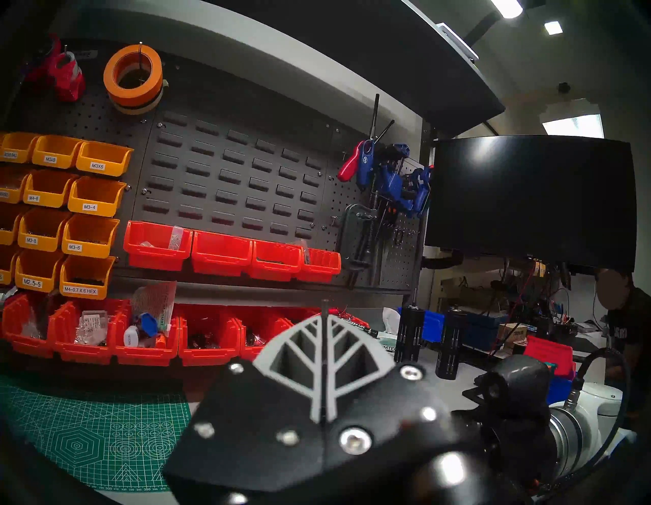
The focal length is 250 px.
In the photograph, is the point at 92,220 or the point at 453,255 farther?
the point at 453,255

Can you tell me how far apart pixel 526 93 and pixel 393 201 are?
1.172 m

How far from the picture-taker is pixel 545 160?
57.2cm

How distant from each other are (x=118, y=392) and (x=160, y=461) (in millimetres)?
200

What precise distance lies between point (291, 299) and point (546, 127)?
1297 mm

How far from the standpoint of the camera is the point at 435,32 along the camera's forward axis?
50.1 centimetres

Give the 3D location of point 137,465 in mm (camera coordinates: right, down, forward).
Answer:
(-243, 275, 237)

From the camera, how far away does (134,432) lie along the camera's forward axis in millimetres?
297

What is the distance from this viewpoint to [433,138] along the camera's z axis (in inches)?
38.42

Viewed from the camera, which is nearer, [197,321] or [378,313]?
[197,321]

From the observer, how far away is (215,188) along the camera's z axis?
563 millimetres

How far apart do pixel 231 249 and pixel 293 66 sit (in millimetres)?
648

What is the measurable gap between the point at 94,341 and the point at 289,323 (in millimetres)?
368

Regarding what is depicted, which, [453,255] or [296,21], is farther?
[453,255]

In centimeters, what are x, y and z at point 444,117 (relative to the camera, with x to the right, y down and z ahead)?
(45.0, -51.1, 86.3)

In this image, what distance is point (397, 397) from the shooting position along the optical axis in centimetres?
6.6

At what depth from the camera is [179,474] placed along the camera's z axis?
4.3 cm

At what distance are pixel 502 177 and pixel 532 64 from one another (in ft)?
2.783

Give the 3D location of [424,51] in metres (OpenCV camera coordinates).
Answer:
(0.268, -0.542, 0.574)

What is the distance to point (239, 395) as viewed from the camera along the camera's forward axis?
0.067 meters

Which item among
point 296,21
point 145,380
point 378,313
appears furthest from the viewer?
point 378,313

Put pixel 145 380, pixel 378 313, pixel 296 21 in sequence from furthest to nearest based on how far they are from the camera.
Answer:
pixel 378 313 > pixel 296 21 > pixel 145 380

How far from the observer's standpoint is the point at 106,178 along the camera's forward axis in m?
0.422
